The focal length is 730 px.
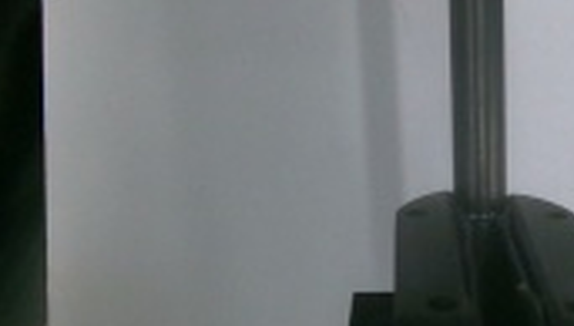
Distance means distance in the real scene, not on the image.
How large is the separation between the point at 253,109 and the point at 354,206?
1.24 inches

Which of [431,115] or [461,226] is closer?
[461,226]

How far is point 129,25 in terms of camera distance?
0.175m

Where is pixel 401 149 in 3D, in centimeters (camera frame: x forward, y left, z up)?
(16.2, -2.6, 0.3)

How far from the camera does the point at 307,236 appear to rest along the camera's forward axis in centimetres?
16.7

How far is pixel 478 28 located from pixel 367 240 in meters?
0.080

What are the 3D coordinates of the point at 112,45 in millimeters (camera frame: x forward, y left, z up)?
(175, 38, 26)

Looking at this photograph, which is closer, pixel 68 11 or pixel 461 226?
pixel 461 226

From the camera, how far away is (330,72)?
0.165m

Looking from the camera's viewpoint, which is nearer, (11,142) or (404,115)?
(404,115)

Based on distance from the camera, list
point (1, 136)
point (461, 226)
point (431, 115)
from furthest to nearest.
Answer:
1. point (1, 136)
2. point (431, 115)
3. point (461, 226)

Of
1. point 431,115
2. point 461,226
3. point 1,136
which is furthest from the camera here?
point 1,136

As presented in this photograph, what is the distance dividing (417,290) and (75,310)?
0.119 metres

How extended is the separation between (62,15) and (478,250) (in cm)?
12.0

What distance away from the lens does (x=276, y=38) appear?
0.167 meters

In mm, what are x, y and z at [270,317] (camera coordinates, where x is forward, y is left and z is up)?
(169, 3, -36)

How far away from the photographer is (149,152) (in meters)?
0.175

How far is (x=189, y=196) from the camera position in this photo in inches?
6.80

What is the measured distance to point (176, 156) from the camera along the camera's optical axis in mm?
173

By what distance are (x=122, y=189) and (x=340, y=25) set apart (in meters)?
0.063

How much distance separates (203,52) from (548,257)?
107mm

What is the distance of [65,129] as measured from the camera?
7.02 inches

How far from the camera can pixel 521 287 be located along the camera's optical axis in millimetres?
81
